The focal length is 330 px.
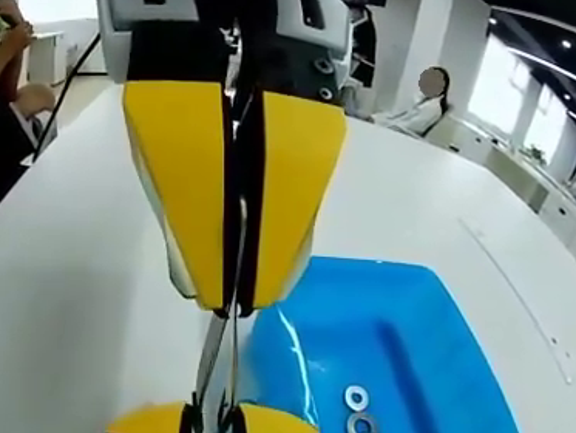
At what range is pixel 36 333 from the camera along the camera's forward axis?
5.14 inches

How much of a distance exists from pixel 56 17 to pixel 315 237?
15.435ft

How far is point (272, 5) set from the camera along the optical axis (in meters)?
0.082

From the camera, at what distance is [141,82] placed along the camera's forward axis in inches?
2.32

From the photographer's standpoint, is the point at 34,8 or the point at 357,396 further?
the point at 34,8

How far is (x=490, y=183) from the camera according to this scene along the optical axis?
0.833 meters

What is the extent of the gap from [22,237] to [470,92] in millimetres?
4817

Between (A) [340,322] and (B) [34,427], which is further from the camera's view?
(A) [340,322]

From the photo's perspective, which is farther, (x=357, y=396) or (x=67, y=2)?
(x=67, y=2)

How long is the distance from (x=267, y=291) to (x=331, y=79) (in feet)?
0.179

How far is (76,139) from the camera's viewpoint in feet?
1.109

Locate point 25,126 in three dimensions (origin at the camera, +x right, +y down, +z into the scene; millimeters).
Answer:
(-729, -295, 694)

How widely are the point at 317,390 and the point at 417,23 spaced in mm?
4667

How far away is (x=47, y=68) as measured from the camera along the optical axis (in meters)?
2.780

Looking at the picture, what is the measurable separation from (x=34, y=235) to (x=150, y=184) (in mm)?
207

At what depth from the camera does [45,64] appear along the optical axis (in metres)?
2.735

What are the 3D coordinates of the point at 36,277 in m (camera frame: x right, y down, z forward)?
(-0.159, 0.036, 0.160)

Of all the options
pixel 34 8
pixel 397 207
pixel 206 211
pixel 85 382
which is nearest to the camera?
pixel 206 211

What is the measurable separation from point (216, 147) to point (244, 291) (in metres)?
0.029

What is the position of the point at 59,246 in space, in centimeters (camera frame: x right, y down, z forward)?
(-16.0, 1.8, 19.0)

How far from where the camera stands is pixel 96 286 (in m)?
0.173

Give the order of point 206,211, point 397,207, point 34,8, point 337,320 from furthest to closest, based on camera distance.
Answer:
point 34,8, point 397,207, point 337,320, point 206,211

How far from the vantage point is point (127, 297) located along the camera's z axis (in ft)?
0.575
